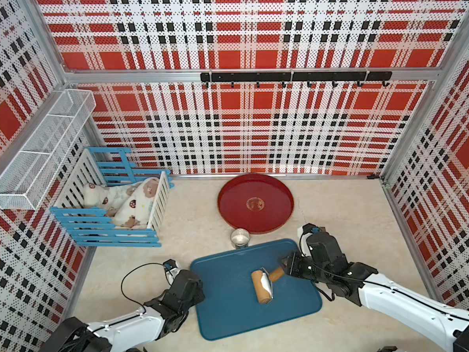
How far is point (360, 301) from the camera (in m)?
0.589
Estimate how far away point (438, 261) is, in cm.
96.7
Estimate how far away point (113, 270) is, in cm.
98.1
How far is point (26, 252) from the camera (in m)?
0.771
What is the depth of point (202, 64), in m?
0.905
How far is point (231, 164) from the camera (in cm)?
127.4
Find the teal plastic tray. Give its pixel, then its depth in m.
(231, 306), 0.872 m
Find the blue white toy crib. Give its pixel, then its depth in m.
(109, 166), 1.190 m
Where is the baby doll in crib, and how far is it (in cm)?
(129, 206), 105.5 cm
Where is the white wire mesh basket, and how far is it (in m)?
(24, 182), 0.704 m
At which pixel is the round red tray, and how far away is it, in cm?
(256, 203), 114.2 cm
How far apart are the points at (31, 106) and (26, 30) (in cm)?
20.2
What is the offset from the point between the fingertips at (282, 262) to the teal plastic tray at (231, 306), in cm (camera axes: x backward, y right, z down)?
-1.9, -15.1, 13.6
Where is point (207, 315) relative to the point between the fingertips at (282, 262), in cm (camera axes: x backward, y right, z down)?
-0.4, -22.2, 15.9
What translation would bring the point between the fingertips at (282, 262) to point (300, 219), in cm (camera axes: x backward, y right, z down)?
-25.0, 10.8, -11.5
